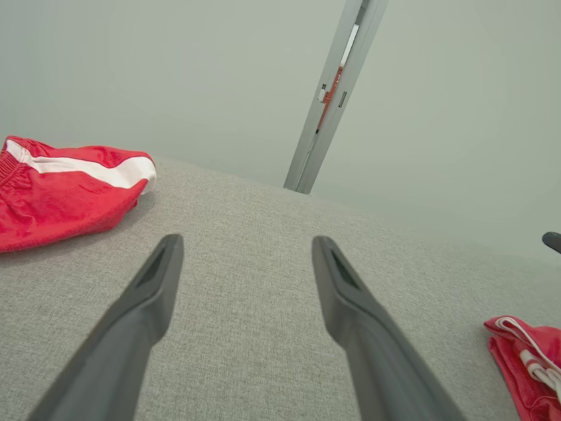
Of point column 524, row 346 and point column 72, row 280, point column 72, row 280 is lower.
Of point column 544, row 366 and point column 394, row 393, point column 544, row 366 is lower.
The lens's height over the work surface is 19.7 cm.
